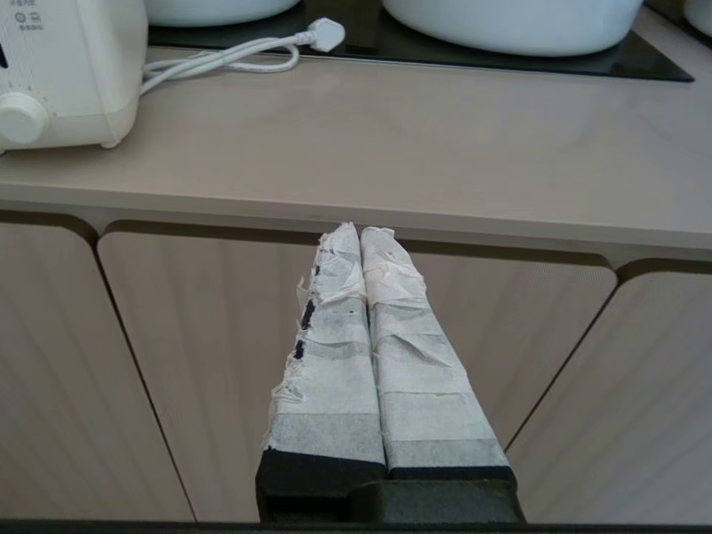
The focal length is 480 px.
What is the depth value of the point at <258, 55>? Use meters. 0.508 m
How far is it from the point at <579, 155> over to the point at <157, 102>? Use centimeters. 37.0 cm
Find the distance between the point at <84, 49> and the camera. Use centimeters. 28.6 cm
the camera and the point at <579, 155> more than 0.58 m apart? no
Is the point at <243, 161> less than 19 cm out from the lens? no
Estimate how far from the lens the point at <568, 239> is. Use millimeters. 366 mm
